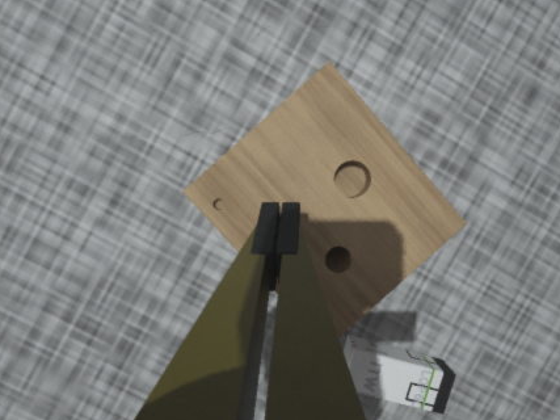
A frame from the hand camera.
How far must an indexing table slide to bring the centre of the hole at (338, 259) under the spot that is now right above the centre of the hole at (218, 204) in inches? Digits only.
2.4
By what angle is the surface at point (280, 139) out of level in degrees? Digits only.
0
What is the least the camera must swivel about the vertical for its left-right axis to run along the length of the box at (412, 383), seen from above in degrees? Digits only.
16
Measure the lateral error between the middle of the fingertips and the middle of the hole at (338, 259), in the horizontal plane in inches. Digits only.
1.3
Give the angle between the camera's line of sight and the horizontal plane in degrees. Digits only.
84
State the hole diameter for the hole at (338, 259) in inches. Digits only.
0.5
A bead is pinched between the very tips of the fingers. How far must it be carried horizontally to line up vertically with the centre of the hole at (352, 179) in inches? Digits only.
1.4
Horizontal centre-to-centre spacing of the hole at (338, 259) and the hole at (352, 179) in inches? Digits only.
1.5
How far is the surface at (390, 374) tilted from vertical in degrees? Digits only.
90
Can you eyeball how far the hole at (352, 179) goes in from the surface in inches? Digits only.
0.4
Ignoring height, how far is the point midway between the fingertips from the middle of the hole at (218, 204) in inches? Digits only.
1.2
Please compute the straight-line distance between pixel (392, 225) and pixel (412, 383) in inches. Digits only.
4.4
